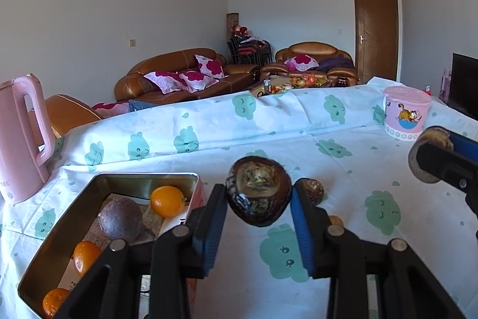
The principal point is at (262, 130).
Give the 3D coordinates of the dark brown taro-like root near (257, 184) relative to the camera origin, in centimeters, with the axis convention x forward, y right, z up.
(10.9, 0.0, -2.5)
